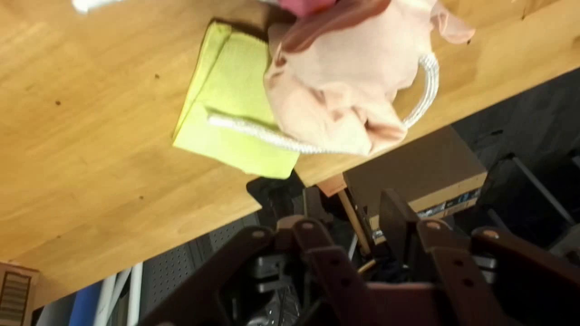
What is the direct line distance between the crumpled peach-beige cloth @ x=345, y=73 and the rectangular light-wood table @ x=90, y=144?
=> 279 mm.
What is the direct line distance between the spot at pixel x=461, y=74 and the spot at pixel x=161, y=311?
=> 452 mm.
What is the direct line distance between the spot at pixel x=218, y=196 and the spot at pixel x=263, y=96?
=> 213 mm.
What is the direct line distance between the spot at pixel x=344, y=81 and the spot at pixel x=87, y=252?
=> 474 mm.
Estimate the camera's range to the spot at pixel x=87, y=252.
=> 514 mm.
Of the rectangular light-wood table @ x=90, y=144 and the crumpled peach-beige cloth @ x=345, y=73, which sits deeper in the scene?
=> The rectangular light-wood table.
